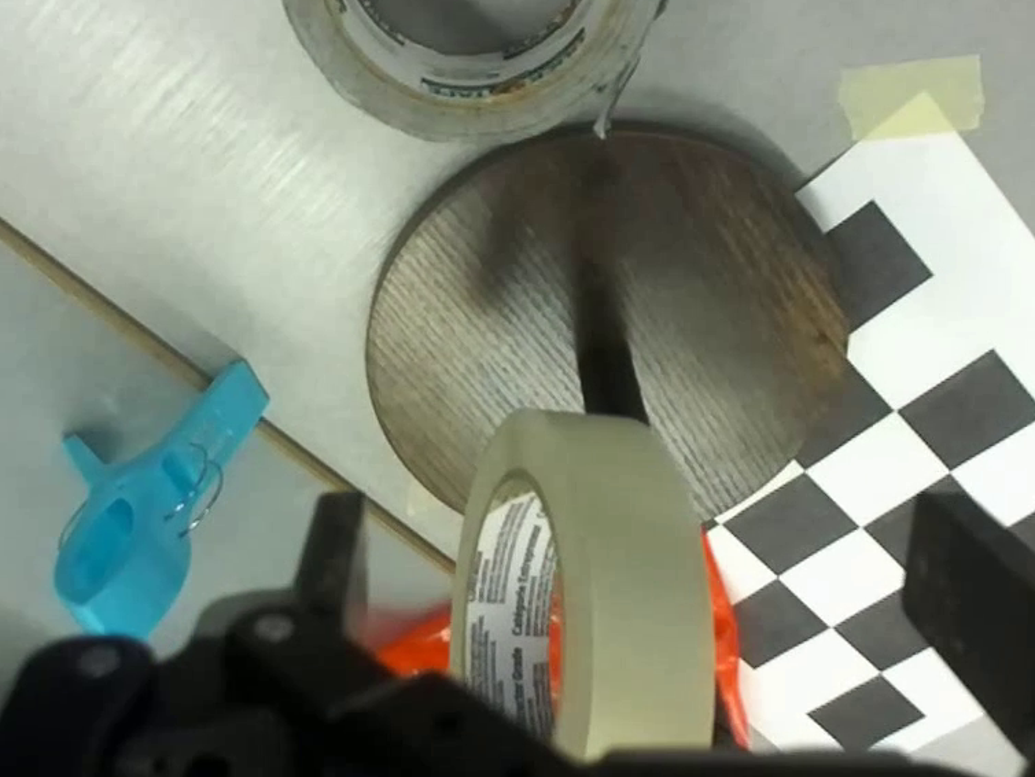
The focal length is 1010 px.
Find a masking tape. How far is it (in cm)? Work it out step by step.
Location: (912, 96)
Edge pixels: (841, 106), (981, 91)
Apparent span = √((981 - 841)² + (106 - 91)²) = 141 px
True span ≈ 4.4 cm
Depth = focal length · true span / apparent span = 1010 · 4.4 / 141 = 31.5 cm
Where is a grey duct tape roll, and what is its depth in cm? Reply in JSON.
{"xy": [455, 96], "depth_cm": 28.6}
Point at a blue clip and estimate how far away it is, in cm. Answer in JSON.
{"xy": [125, 540], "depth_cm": 31.5}
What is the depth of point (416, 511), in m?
0.422
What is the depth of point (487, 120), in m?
0.284
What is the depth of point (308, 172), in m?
0.345
